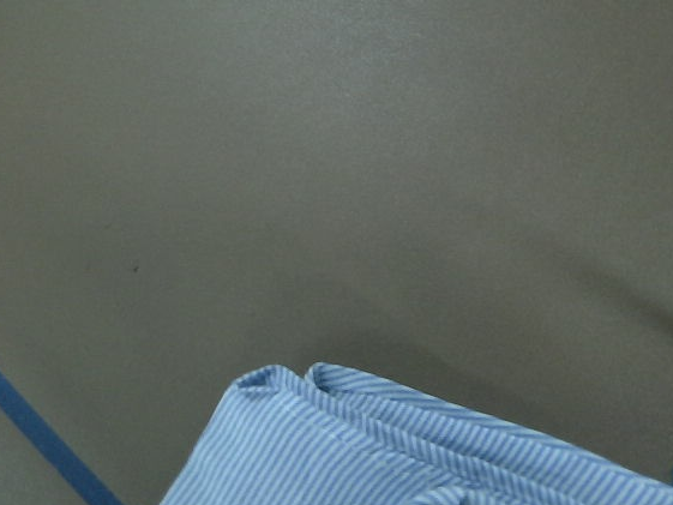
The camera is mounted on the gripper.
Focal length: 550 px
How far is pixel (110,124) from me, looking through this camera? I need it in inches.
approximately 8.7 inches
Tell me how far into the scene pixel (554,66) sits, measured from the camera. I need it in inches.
approximately 7.0 inches
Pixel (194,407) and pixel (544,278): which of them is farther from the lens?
pixel (194,407)
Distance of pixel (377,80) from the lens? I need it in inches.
approximately 7.7 inches
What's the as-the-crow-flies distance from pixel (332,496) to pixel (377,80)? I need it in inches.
approximately 5.4 inches
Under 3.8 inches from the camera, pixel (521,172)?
no
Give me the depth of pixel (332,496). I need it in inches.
approximately 6.5 inches
